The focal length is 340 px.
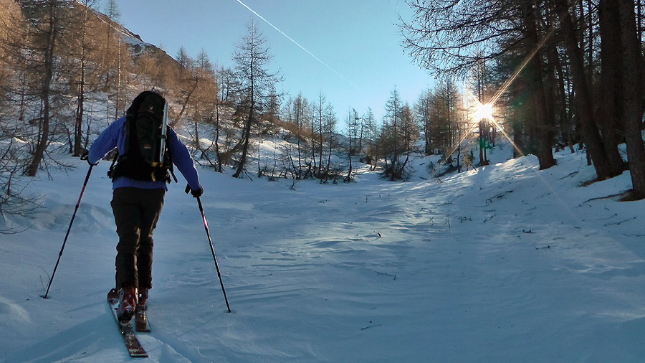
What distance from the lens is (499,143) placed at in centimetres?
4400

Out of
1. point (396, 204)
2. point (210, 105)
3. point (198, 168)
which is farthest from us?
point (210, 105)

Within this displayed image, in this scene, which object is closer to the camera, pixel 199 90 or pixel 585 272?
pixel 585 272

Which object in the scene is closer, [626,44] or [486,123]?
[626,44]

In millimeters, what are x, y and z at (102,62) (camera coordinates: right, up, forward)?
(-22586, 12269, 35438)

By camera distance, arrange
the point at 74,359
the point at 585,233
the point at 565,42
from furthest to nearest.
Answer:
the point at 565,42
the point at 585,233
the point at 74,359

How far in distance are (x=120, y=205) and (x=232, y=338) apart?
151 centimetres

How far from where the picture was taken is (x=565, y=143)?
54.6 feet

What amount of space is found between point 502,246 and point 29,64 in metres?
16.0

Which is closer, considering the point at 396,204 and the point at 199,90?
the point at 396,204

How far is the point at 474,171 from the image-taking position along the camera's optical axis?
68.2ft

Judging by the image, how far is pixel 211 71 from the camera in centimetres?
4291

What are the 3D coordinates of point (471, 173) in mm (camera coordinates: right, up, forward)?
(8373, 422, 19312)

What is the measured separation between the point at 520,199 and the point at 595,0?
199 inches

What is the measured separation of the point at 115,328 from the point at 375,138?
5229 cm

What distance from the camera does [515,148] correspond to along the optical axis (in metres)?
24.5

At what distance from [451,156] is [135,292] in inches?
1565

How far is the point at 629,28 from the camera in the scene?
6.12 meters

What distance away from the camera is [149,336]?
2.63 m

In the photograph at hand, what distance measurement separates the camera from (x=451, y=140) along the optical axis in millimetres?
44031

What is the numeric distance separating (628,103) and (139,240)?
8189 millimetres

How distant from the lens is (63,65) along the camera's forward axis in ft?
43.6

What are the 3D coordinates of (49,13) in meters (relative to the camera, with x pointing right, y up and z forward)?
(-9.83, 6.06, 12.43)
